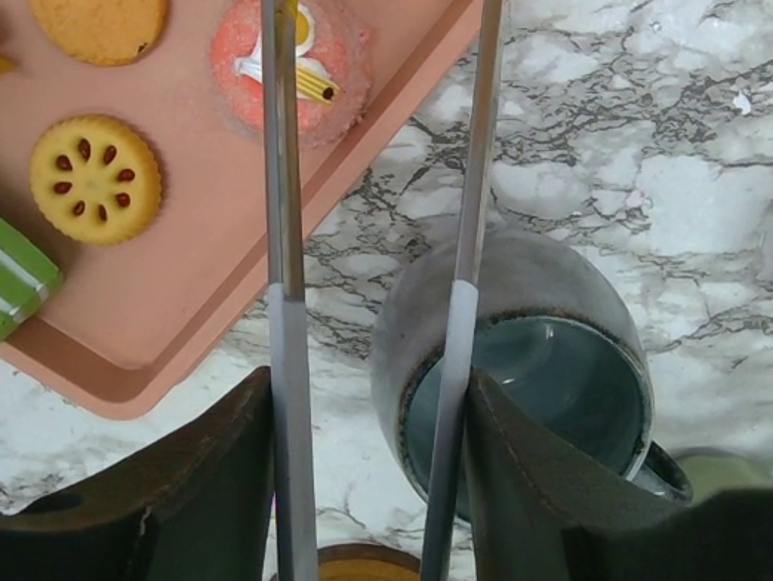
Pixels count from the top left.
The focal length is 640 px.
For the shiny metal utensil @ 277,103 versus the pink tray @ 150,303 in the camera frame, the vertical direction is up.
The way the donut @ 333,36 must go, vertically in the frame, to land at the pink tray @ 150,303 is down.
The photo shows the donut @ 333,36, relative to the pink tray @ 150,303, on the right.
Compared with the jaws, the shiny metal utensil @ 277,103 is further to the left in the image.
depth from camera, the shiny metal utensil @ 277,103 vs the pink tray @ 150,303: closer
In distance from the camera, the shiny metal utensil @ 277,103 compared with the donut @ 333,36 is closer.
